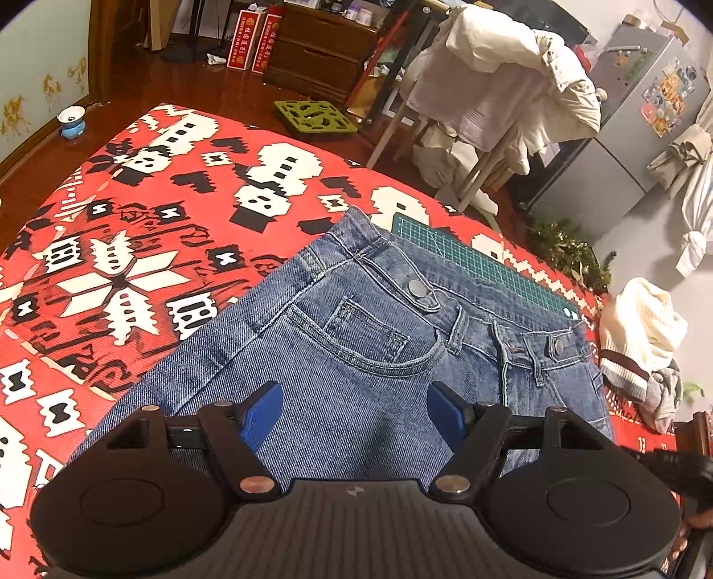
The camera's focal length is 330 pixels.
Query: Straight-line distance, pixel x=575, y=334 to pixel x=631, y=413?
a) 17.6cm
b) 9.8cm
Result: a)
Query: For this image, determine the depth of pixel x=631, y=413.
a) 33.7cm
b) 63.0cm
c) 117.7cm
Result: a)
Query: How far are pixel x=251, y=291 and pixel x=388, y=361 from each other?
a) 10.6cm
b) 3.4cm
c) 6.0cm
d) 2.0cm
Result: a)
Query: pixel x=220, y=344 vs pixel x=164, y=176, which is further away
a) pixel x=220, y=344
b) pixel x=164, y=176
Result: b)
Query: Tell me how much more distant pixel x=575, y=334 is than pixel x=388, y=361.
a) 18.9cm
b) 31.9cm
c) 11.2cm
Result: c)
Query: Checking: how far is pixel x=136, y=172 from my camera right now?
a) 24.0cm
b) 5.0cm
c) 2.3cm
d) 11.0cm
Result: a)
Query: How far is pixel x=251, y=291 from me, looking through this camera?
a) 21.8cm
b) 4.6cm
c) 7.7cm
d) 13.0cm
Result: a)
